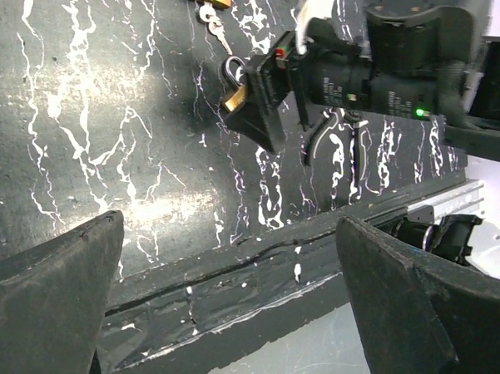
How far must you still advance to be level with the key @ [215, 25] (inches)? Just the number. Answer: 12.8
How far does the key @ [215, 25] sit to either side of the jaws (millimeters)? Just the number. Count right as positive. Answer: -20
